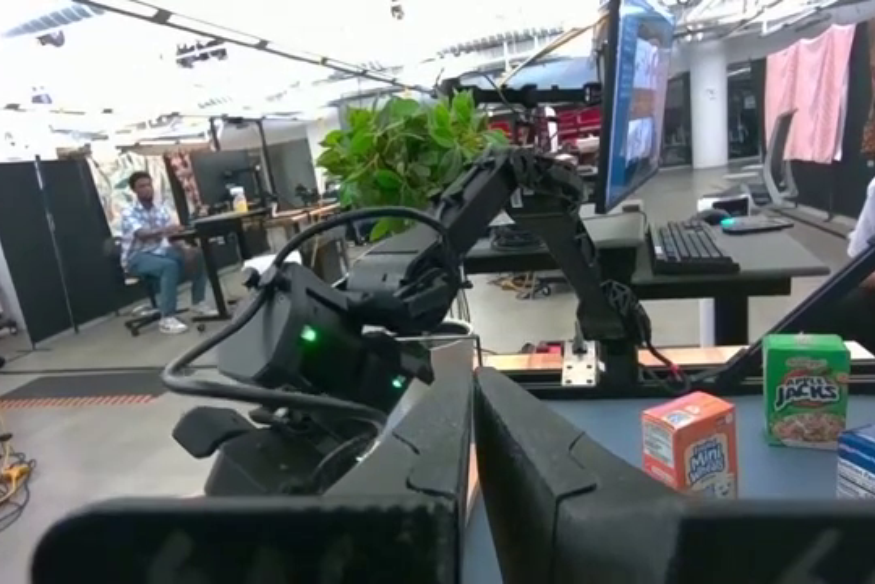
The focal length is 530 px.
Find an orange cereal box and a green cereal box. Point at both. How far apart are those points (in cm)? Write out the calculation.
Orange cereal box: at (689, 453), depth ≈ 45.5 cm
Green cereal box: at (804, 357), depth ≈ 55.3 cm
Gap across the image ≈ 18.8 cm
Depth gap = 55.3 − 45.5 = 9.8 cm
Distance = √(gap across the image² + depth gap²) = √(18.8² + 9.8²) = 21.2 cm
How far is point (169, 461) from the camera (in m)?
2.394
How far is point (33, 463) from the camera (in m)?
2.557
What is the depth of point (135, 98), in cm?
493.8
